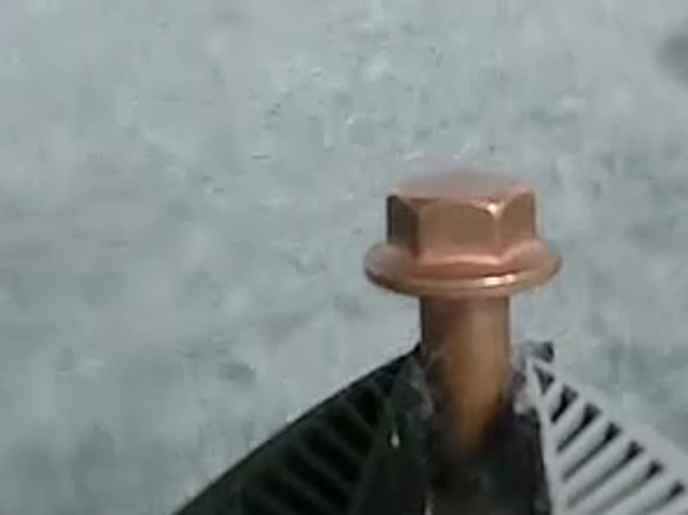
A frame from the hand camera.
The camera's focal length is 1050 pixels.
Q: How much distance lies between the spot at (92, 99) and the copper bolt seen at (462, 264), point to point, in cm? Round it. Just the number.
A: 29
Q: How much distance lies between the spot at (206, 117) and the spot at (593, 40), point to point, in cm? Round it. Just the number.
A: 14
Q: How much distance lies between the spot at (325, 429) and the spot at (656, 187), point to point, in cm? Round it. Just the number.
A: 22
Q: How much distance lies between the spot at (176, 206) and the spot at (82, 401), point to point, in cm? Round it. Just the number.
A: 8
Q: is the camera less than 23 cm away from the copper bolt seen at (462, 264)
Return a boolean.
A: true
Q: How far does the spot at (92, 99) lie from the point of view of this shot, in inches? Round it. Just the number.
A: 15
